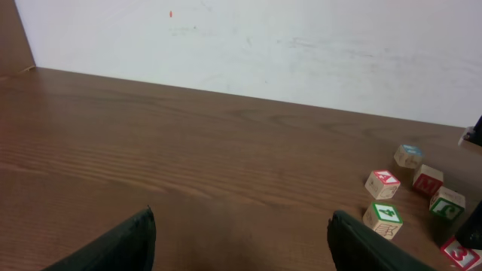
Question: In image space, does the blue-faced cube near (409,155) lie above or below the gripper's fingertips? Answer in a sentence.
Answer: The blue-faced cube near (409,155) appears above the gripper's fingertips in the image.

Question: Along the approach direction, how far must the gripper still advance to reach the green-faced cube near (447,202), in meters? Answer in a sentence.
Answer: In the pointing direction, the distance still to close between the jaws and the green-faced cube near (447,202) is 0.186 m.

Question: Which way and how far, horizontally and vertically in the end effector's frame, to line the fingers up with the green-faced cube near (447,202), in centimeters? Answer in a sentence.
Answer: Move the gripper 27.9 cm to the right and 15.3 cm down.

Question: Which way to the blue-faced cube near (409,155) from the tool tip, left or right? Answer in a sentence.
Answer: Relative to the end effector, the blue-faced cube near (409,155) falls on the right.

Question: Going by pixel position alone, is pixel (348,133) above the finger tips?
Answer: Yes.

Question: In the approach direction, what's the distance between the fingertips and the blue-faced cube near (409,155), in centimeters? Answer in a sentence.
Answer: The gripper's remaining advance to be level with the blue-faced cube near (409,155) is 29.2 cm.

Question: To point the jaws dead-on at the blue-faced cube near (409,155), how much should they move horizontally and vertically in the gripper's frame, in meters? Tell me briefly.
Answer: You'd move 0.288 m to the right and 0.143 m down.

